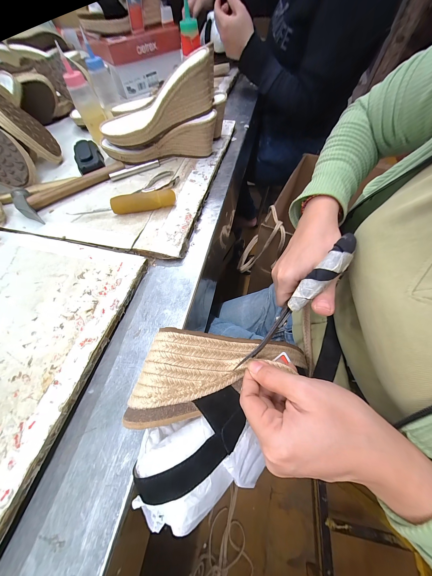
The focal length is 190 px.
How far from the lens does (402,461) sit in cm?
11.8

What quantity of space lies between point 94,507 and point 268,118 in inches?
37.05

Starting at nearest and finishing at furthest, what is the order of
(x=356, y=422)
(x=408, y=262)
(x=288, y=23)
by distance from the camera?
(x=356, y=422) → (x=408, y=262) → (x=288, y=23)

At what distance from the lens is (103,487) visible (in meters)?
0.18

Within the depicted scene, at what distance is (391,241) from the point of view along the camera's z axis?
0.560 feet

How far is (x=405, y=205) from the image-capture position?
167 mm

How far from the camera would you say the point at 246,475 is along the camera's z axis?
15.9 cm

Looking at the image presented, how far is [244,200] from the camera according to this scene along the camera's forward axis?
0.93 meters

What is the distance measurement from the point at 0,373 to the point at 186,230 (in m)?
0.28

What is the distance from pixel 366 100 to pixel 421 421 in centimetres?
36.1

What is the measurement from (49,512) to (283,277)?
0.31 m

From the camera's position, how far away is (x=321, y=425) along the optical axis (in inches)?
5.05

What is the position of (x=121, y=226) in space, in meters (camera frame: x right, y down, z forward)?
(-0.156, -0.102, 0.319)

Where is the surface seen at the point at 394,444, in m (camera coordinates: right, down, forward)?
(0.114, 0.100, 0.123)

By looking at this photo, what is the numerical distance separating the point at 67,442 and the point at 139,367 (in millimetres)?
93

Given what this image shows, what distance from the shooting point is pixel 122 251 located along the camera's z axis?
0.978 feet

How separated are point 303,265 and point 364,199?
0.10m

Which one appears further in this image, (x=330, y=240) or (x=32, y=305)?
(x=32, y=305)

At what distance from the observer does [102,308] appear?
0.811 feet

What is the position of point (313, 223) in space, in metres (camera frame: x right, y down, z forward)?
(0.113, -0.075, 0.224)

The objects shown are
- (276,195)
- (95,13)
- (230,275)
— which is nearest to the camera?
(95,13)

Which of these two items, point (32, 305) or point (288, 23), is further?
point (288, 23)

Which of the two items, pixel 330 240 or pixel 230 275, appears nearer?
pixel 330 240
